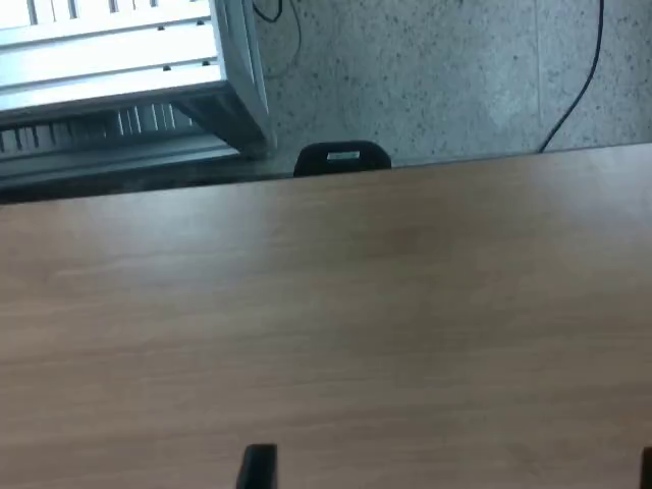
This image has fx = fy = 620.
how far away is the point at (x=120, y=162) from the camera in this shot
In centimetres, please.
108.5
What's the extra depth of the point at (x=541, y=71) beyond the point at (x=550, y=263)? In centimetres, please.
69.8
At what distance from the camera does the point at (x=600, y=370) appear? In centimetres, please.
55.9
